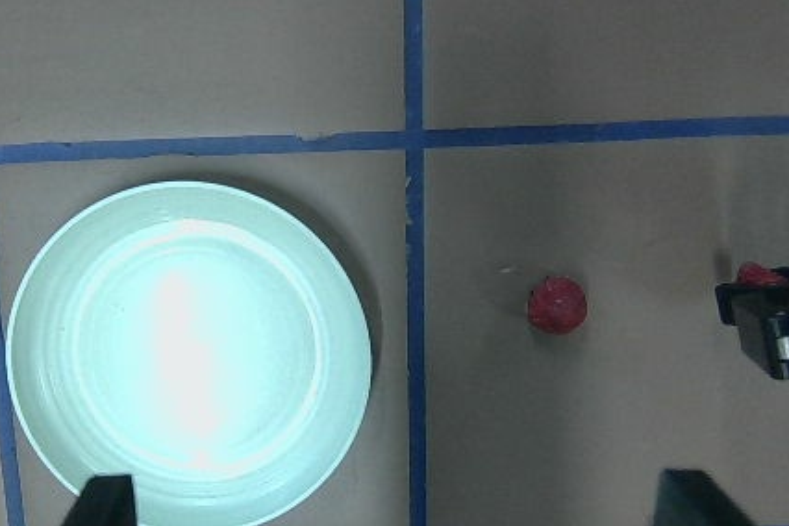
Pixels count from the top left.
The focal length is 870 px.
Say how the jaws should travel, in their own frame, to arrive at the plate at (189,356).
Left 9.8 cm, down 6.7 cm and forward 31.6 cm.
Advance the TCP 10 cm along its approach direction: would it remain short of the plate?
Yes.
